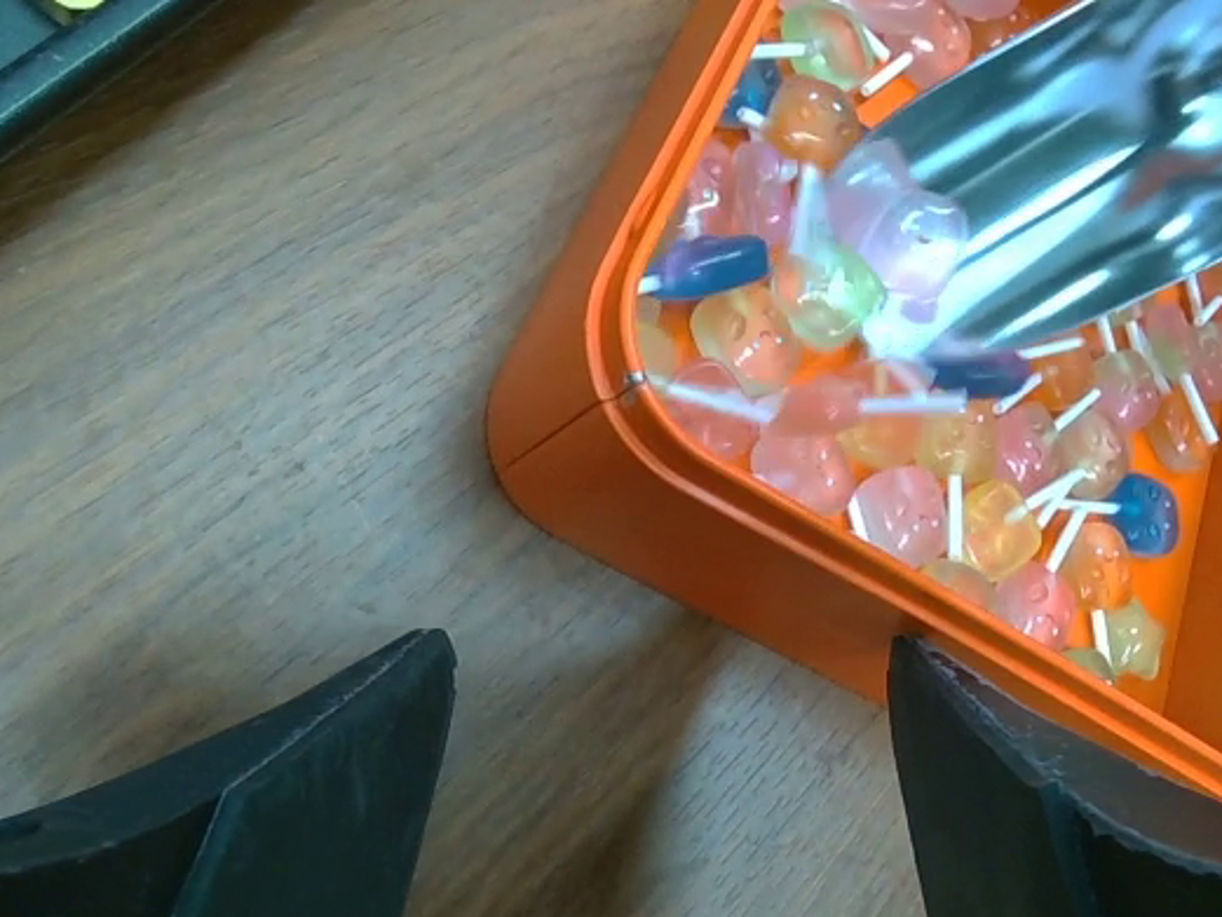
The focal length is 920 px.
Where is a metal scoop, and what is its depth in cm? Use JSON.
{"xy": [1206, 99], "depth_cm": 17.9}
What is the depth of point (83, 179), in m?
0.138
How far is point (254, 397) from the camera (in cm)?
14.5
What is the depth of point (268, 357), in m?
0.147
